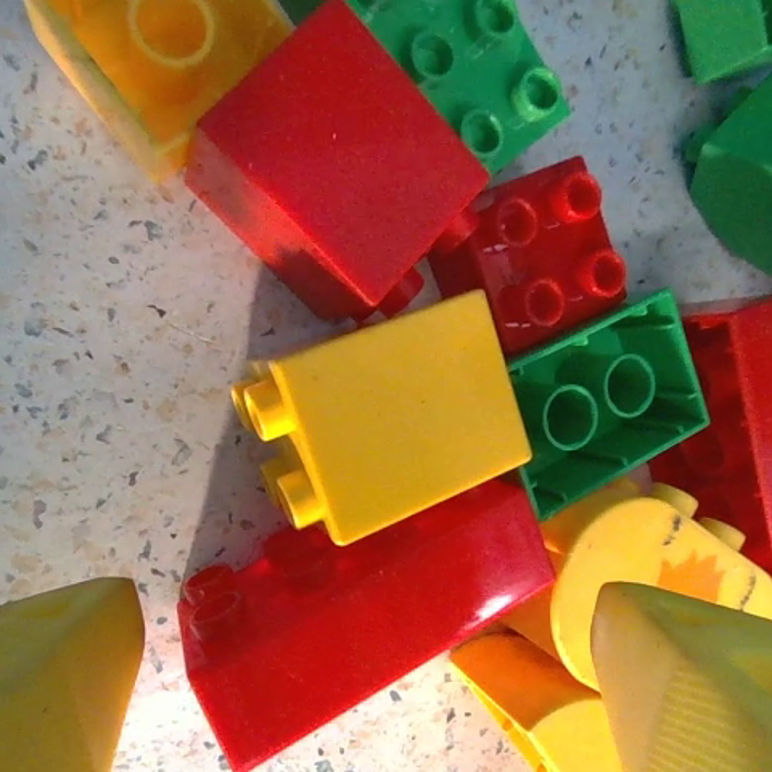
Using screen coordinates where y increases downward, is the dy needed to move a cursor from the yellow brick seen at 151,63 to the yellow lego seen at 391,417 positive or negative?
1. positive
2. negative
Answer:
1. positive
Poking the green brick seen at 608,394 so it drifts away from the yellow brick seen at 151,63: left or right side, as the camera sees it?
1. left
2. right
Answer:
1. left
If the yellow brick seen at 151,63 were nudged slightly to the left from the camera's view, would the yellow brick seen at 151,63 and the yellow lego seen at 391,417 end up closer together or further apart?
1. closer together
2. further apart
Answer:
2. further apart
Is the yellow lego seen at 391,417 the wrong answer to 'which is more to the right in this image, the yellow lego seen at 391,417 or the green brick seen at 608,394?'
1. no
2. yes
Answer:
2. yes
